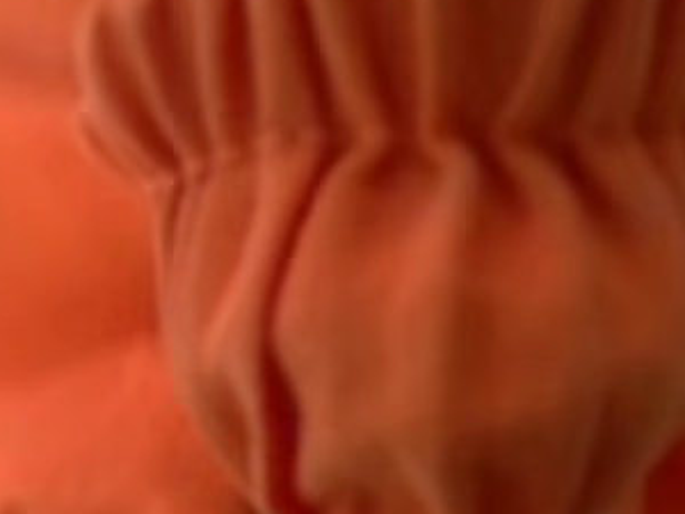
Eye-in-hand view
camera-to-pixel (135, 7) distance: 0.078 meters
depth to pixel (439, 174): 0.074 meters
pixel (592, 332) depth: 0.069 meters
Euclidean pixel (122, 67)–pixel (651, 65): 0.045 meters
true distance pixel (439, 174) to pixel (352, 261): 0.010 meters
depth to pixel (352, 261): 0.072 meters
